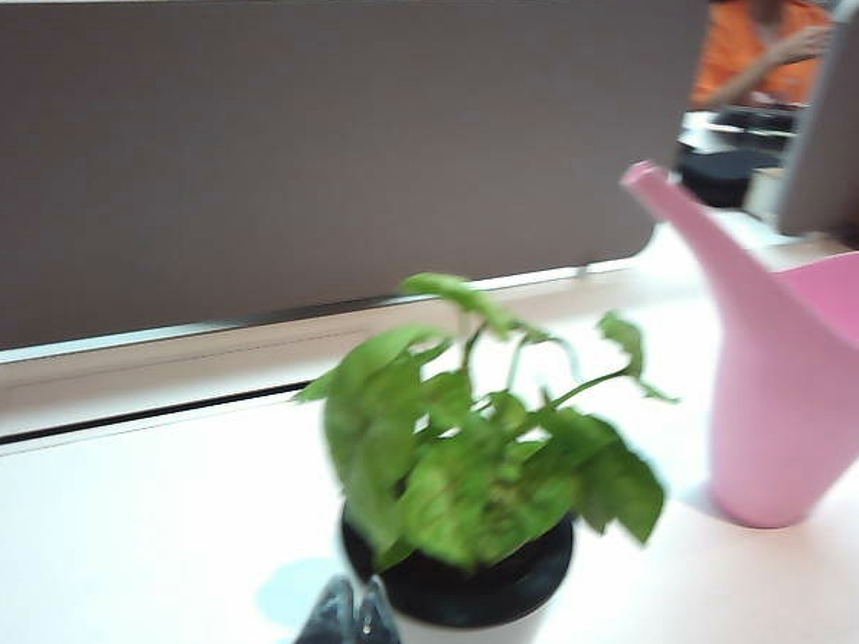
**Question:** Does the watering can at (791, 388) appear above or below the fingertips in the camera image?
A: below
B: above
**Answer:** B

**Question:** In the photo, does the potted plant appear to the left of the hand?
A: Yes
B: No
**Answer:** B

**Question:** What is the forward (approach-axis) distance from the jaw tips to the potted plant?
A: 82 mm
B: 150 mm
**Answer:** B

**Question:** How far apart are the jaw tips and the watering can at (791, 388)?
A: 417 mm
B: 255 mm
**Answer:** A

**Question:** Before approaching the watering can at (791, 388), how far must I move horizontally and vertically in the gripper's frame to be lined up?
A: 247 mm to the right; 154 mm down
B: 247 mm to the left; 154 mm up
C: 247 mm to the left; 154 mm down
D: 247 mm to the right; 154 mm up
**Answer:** A

